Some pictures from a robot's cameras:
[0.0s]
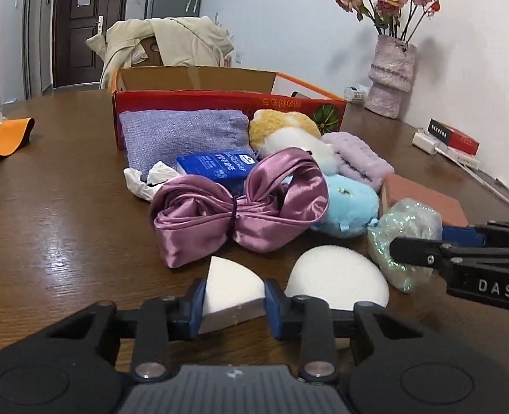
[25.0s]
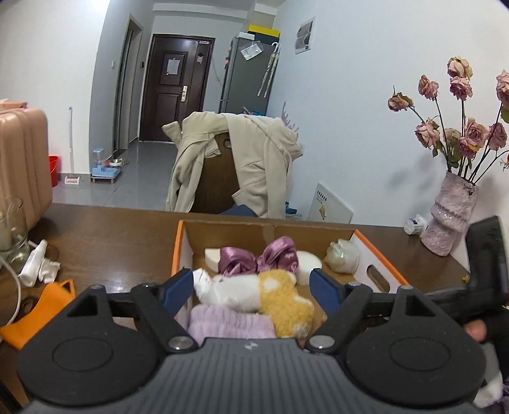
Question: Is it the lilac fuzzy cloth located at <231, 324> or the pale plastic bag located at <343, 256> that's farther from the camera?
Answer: pale plastic bag

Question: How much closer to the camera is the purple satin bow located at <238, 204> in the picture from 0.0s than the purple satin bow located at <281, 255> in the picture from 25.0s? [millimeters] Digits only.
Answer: 160

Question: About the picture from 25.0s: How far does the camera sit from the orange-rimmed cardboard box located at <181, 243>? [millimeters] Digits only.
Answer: 321

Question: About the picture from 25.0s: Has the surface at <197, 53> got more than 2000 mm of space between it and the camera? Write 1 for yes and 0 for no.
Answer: 1

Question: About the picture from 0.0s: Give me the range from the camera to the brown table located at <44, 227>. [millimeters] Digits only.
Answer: 187

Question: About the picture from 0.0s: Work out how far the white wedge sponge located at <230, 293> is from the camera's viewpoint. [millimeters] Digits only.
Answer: 150

